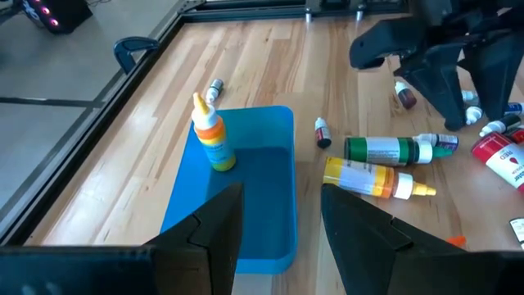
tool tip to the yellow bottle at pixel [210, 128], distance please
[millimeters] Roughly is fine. About 202 millimeters.
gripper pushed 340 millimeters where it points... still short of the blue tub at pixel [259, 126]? No.
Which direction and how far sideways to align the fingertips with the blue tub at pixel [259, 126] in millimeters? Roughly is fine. 17 millimeters to the left.
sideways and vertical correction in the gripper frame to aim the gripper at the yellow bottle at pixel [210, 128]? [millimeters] 70 millimeters to the left; 23 millimeters down.
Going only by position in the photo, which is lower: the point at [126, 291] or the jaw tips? The point at [126, 291].
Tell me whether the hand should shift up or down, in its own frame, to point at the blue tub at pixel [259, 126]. Down.
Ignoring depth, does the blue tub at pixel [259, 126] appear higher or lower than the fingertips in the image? Higher.
